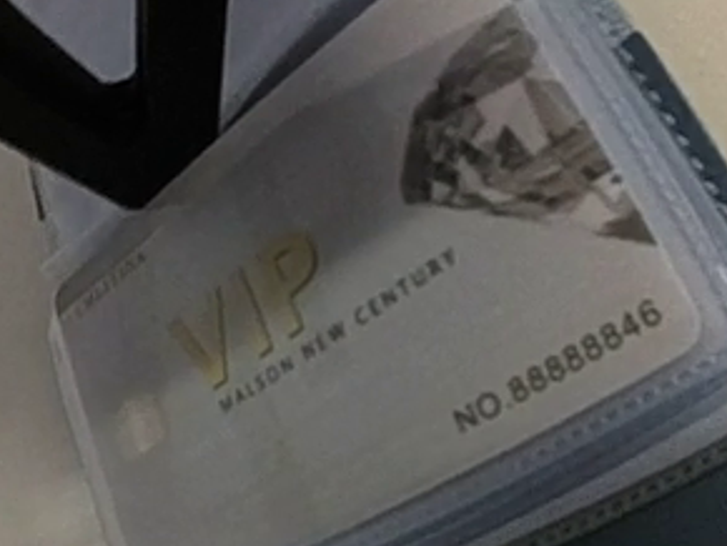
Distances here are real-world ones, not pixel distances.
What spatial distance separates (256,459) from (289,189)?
0.110 feet

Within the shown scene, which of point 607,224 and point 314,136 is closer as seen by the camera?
point 607,224

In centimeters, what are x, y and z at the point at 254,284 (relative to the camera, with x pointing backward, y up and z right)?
(-10.5, -0.1, -1.3)

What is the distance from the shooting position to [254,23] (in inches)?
4.37

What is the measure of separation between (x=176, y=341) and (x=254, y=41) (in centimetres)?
4.2

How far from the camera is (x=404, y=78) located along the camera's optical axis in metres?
0.096

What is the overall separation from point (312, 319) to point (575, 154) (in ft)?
0.118

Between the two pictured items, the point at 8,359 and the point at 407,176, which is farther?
the point at 8,359

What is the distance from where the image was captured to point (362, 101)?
9.9 cm

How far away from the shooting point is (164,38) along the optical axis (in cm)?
9.1

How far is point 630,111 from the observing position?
0.282 feet

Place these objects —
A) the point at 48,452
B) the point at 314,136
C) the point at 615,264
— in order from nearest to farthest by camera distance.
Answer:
1. the point at 615,264
2. the point at 314,136
3. the point at 48,452

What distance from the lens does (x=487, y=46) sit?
0.299 feet

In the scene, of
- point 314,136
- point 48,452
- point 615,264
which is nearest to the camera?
point 615,264

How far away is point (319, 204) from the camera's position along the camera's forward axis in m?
0.100

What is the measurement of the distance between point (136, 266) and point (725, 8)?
3.33 inches

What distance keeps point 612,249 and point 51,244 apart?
10.2 centimetres

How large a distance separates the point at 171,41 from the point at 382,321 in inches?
1.54

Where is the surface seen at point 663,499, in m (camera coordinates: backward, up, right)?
(-0.083, -0.023, 0.031)

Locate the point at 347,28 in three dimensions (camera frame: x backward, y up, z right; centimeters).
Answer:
(-10.2, 3.0, -0.2)

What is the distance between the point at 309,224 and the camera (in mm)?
101

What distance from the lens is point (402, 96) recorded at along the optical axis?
0.096m

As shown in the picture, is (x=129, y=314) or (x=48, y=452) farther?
(x=48, y=452)
